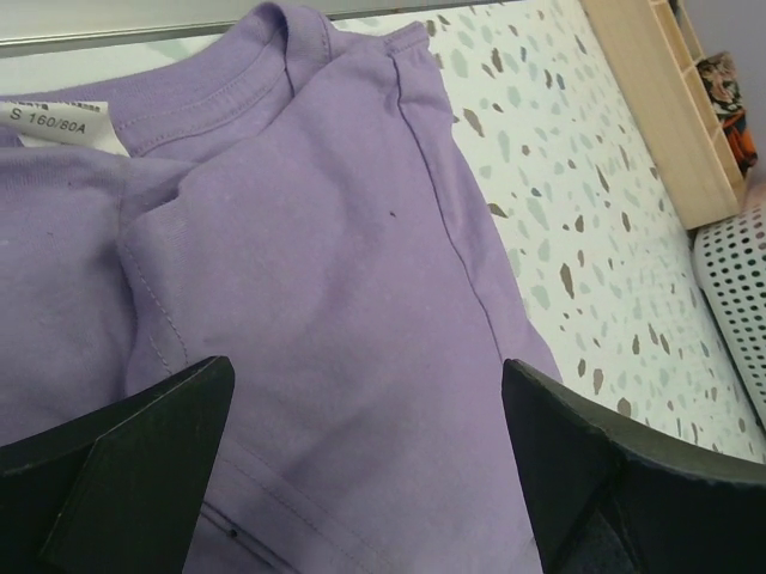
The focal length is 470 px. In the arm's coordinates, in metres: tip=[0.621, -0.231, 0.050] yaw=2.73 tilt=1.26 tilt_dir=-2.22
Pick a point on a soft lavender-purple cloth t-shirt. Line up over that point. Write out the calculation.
Soft lavender-purple cloth t-shirt: at (291, 226)
Spot straight below the gripper: (313, 380)
Gap right in the picture ≈ -0.014 m
Gap up in the picture ≈ 0.058 m
Picture right, in the arm's axes = (cos(yaw), sin(yaw)) = (cos(2.73), sin(2.73)) = (-0.916, 0.400)
Picture up, in the arm's axes = (-sin(yaw), cos(yaw)) = (-0.400, -0.916)
Move = gap right × picture right + gap up × picture up = -0.014 × (-0.916, 0.400) + 0.058 × (-0.400, -0.916) = (-0.010, -0.059) m
Goal = tip + move = (0.621, -0.231) + (-0.010, -0.059) = (0.611, -0.290) m
Distance to move = √((-0.010)² + (-0.059)²) = 0.060 m
Lined up already (within 0.02 m)? 0.060 ≥ 0.02, so no
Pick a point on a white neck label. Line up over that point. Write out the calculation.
White neck label: at (41, 124)
Spot straight below the gripper: (313, 380)
Gap right in the picture ≈ -0.097 m
Gap up in the picture ≈ 0.063 m
Picture right, in the arm's axes = (cos(yaw), sin(yaw)) = (cos(2.73), sin(2.73)) = (-0.916, 0.400)
Picture up, in the arm's axes = (-sin(yaw), cos(yaw)) = (-0.400, -0.916)
Move = gap right × picture right + gap up × picture up = -0.097 × (-0.916, 0.400) + 0.063 × (-0.400, -0.916) = (0.064, -0.097) m
Goal = tip + move = (0.621, -0.231) + (0.064, -0.097) = (0.685, -0.328) m
Distance to move = √(0.064² + (-0.097)²) = 0.116 m
Lined up already (within 0.02 m)? 0.116 ≥ 0.02, so no
